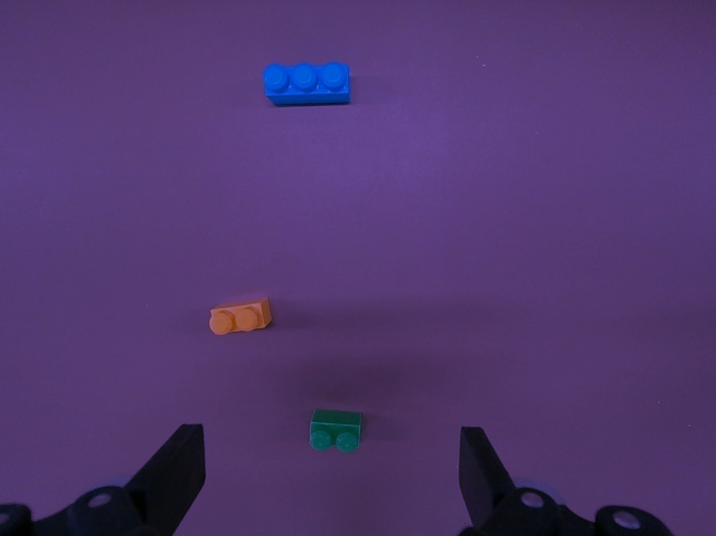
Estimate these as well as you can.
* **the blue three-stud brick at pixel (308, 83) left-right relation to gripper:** left
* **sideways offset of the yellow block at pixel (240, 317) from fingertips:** left: 131 mm
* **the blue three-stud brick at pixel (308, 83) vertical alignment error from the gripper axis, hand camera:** up: 243 mm
